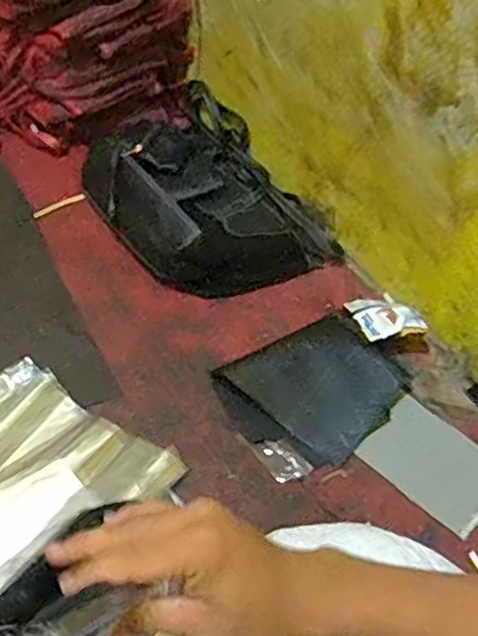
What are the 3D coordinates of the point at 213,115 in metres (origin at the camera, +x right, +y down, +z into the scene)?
(-0.052, -0.380, 1.355)

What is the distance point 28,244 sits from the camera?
3.558 ft

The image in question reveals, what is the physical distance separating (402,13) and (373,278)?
0.389 m

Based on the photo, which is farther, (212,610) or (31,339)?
(31,339)

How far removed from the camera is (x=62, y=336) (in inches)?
38.40

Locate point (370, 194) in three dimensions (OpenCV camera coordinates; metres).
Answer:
(0.195, -0.183, 1.089)

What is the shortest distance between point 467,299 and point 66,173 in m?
0.789

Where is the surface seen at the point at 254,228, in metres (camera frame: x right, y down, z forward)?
(0.023, -0.142, 1.146)

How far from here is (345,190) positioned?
1.137 meters

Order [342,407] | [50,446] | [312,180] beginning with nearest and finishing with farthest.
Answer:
[50,446], [342,407], [312,180]

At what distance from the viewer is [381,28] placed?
37.11 inches

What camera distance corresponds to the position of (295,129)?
117.3cm

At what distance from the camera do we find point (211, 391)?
3.088ft

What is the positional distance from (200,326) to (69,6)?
57.1cm

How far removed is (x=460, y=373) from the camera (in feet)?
3.394

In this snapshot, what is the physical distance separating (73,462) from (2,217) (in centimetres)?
47.5

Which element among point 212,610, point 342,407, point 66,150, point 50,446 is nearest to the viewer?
point 212,610

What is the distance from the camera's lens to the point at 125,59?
1.249m

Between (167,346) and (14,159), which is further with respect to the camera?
(14,159)

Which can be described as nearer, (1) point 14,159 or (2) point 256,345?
(2) point 256,345

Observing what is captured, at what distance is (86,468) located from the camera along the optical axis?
2.765 feet

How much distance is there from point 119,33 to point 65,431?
719 millimetres

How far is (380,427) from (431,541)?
0.161m
